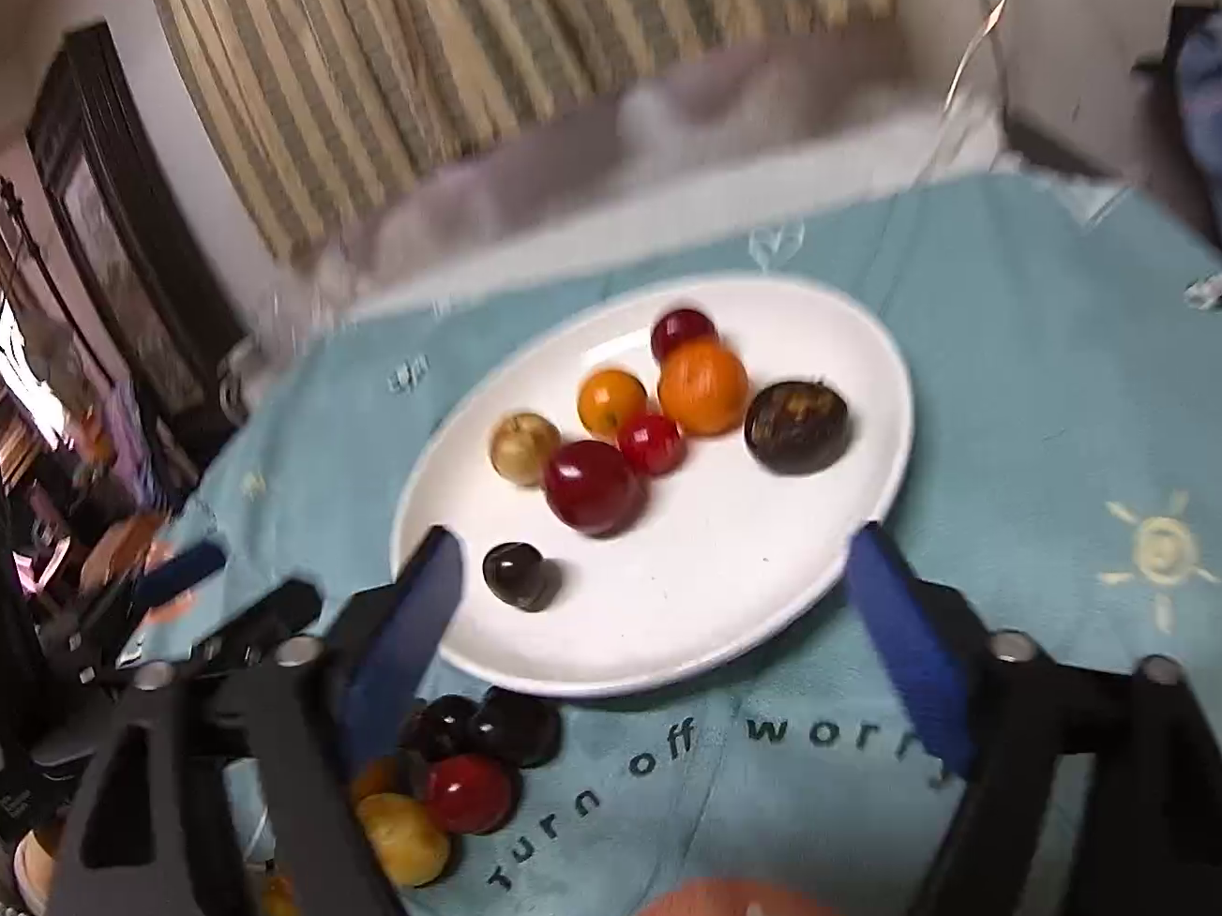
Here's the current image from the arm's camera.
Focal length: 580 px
How about the red apple at pixel (591, 488), does it exceed 6 cm across? Answer: No.
Compute the depth of the red fruit at pixel (648, 441) in camera coordinates. (Unit: cm) Just the number. Answer: 26.3
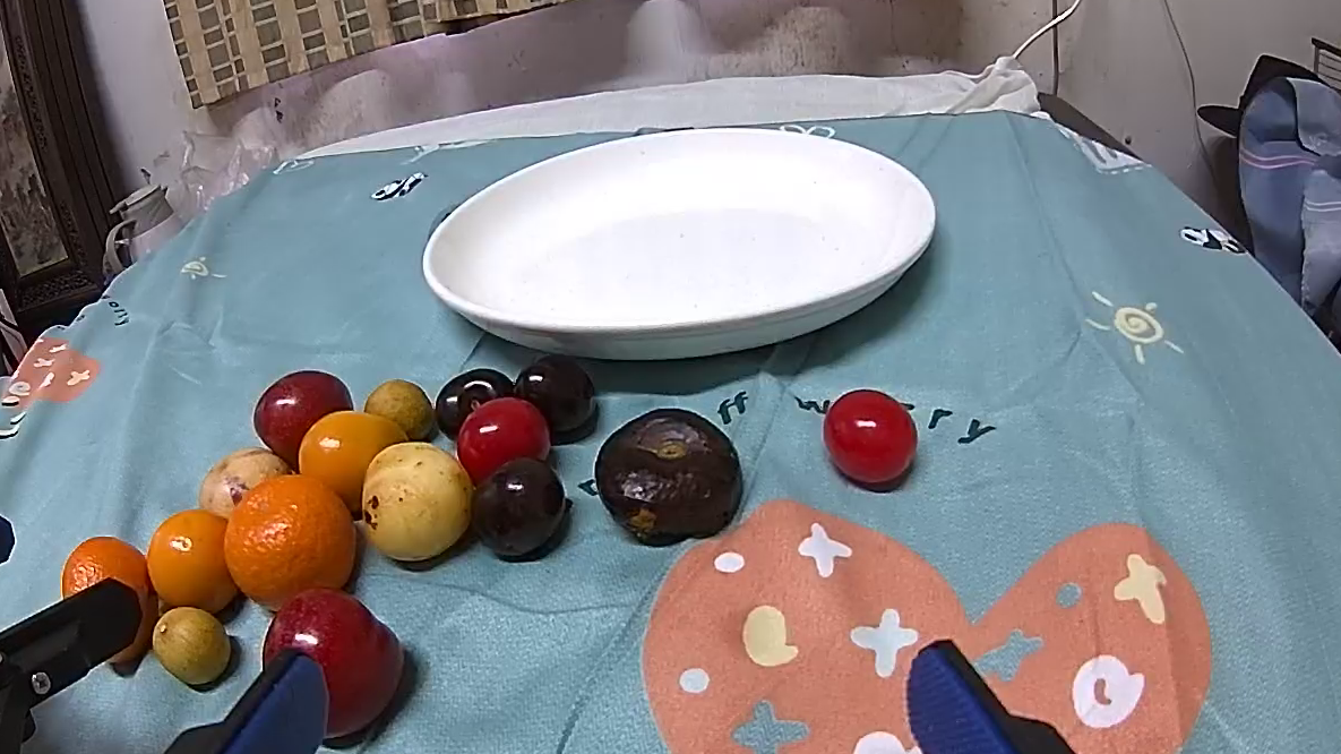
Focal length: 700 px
Compute the depth of the red apple at pixel (293, 400) in camera coordinates. (Unit: cm) Just the number. Answer: 24.9
